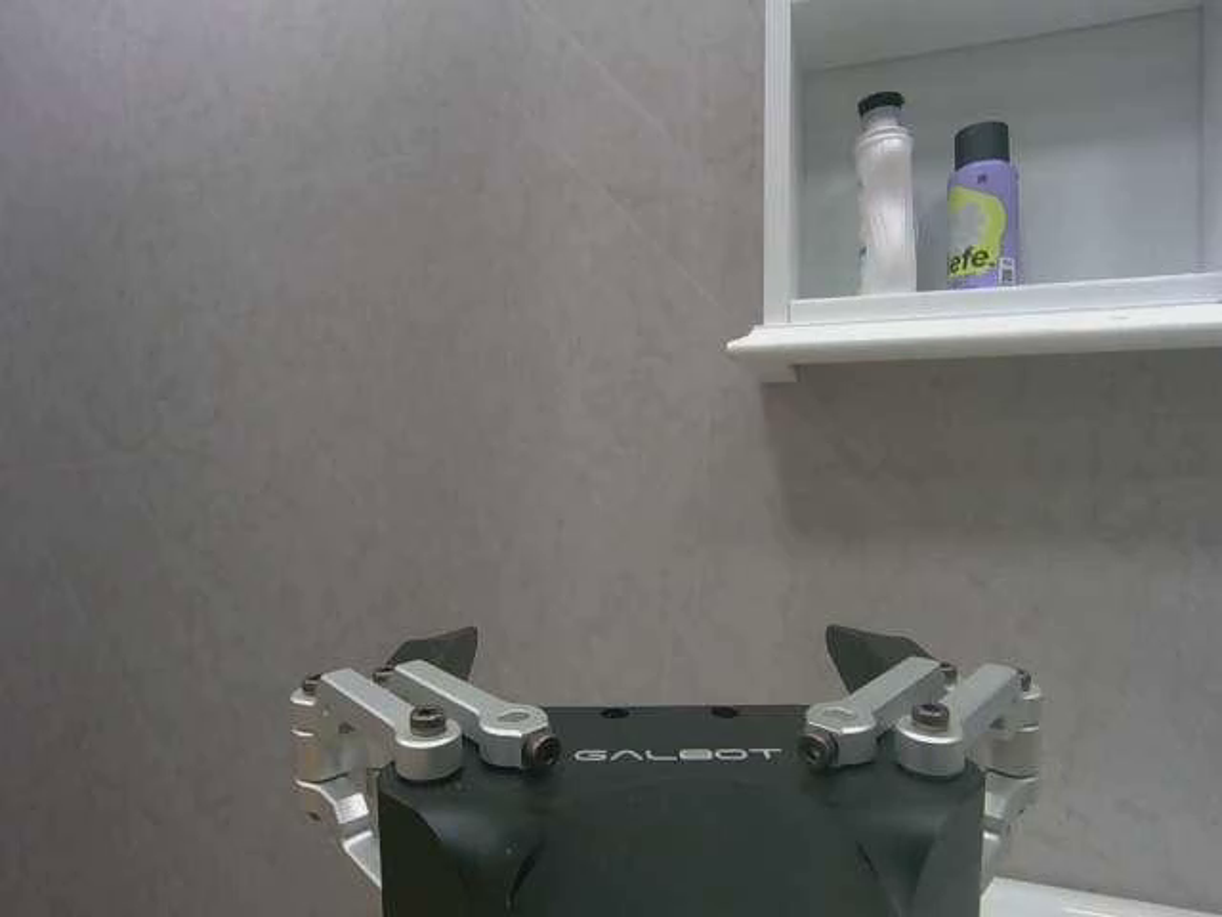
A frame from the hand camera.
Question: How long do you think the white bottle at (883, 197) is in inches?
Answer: 5.5 inches.

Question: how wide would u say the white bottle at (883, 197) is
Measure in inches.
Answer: 1.4 inches.

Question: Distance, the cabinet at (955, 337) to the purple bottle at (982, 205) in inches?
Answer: 4.3 inches.

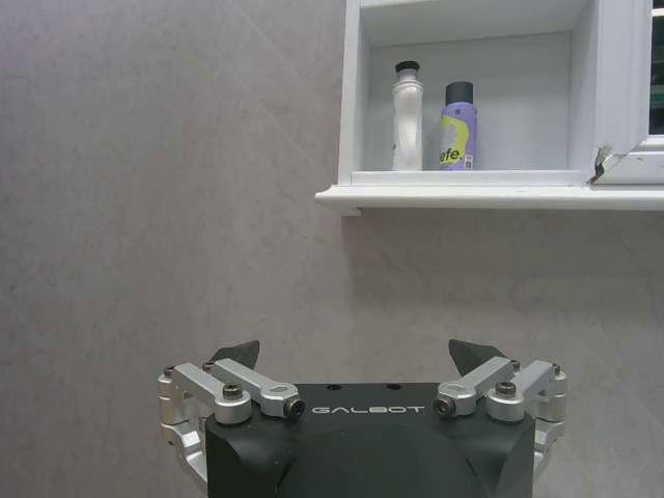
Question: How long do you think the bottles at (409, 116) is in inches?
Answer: 5.5 inches.

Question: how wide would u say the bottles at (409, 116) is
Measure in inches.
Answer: 1.3 inches.

